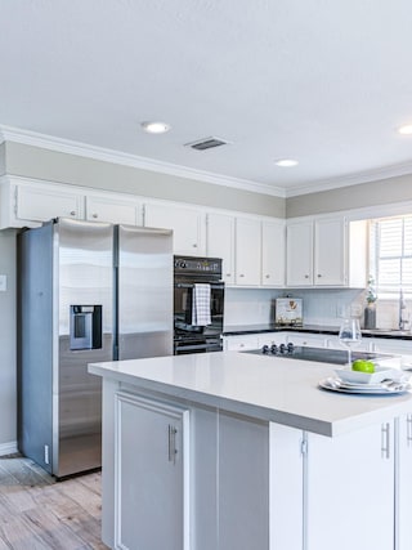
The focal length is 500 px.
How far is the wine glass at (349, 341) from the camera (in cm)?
205.7
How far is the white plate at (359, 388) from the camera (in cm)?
168.8
